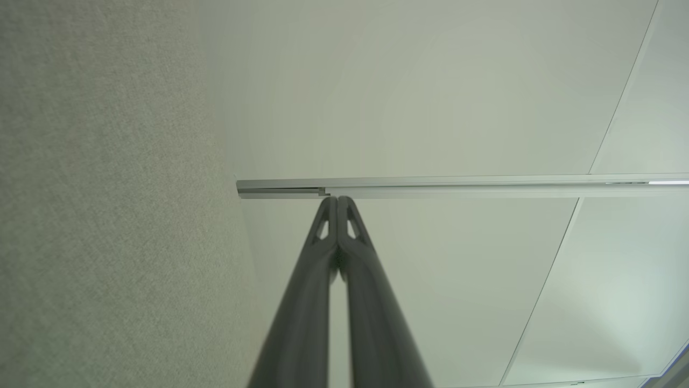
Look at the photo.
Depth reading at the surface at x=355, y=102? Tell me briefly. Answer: That's 25.5 inches.
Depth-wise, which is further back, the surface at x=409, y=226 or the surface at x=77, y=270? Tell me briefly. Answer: The surface at x=409, y=226 sits farther back.
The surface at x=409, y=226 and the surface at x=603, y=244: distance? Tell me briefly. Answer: Best guess: 23.2 inches.
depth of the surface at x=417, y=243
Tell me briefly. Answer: 30.5 inches or so.
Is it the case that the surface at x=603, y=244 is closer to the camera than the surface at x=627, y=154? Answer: nope
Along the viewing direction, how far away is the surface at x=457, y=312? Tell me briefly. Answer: It's 34.6 inches away.
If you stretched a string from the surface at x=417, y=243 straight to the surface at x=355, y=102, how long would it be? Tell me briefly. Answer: Roughly 17.3 inches.
